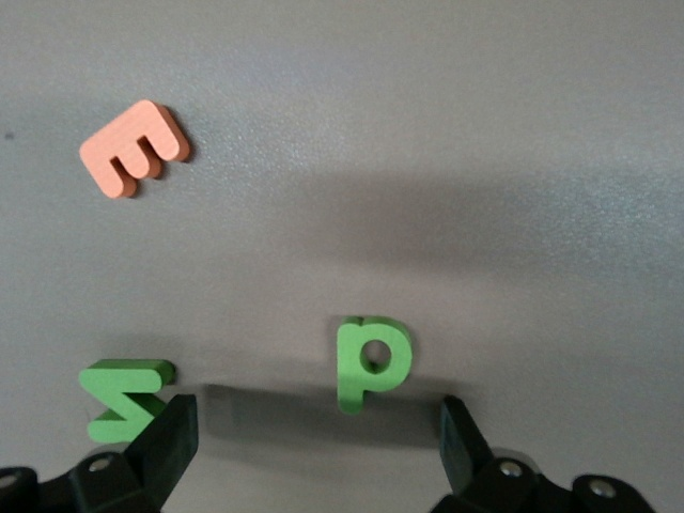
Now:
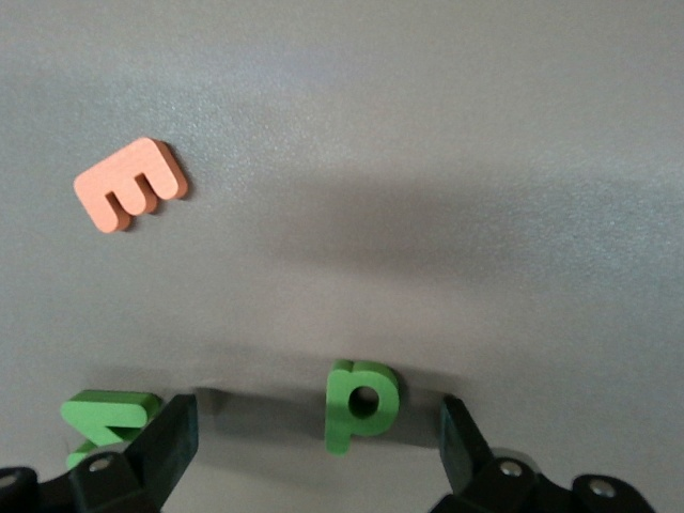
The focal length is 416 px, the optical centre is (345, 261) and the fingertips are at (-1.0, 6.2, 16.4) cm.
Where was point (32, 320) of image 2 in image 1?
[48, 291]
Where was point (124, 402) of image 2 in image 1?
[139, 368]
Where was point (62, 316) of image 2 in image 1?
[76, 287]
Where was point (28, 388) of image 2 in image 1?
[48, 359]
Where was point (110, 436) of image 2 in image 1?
[127, 403]
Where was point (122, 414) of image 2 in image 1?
[138, 379]
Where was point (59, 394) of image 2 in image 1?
[77, 364]
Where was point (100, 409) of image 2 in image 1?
[117, 376]
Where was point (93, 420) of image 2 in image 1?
[111, 387]
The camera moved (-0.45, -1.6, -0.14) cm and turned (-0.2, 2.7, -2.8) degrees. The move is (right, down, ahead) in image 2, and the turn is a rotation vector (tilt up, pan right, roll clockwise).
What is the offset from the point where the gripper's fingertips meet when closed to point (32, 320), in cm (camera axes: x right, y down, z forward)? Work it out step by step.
In image 1: (48, 291)
Lens distortion: small
With the camera's turn undone = (48, 291) rotated by (0.2, -2.7, 2.8) degrees = (16, 275)
Parallax in y = 275 - 320 = -45 px
Pixels from centre = 275 - 261 = 14 px
Depth = (focal length · move down - pixels from centre · move ahead) / parallax = (416 · (-1.6) - 14 · (-0.14)) / (-45) = (-665.6 - (-1.96)) / (-45) = -663.64 / (-45) = 14.7 cm
Right of the camera ≈ -11.2 cm
Down from the camera ≈ 2.1 cm
Offset = (right, down, depth) - fingertips = (-11.2, 2.1, 14.7) - (-1.0, 6.2, 16.4) = (-10.2, -4.1, -1.7) cm
Between the fingers? no
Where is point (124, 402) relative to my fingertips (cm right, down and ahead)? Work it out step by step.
In image 1: (139, 368)
Lens distortion: small
With the camera's turn undone = (139, 368) rotated by (0.2, -2.7, 2.8) degrees = (109, 358)
Parallax in y = 358 - 402 = -44 px
Pixels from centre = 358 - 261 = 97 px
Depth = (focal length · move down - pixels from centre · move ahead) / parallax = (416 · (-1.6) - 97 · (-0.14)) / (-44) = (-665.6 - (-13.58)) / (-44) = -652.02 / (-44) = 14.8 cm
Right of the camera ≈ -8.0 cm
Down from the camera ≈ 5.1 cm
Offset = (right, down, depth) - fingertips = (-8.0, 5.1, 14.8) - (-1.0, 6.2, 16.4) = (-7.0, -1.1, -1.6) cm
Between the fingers? no
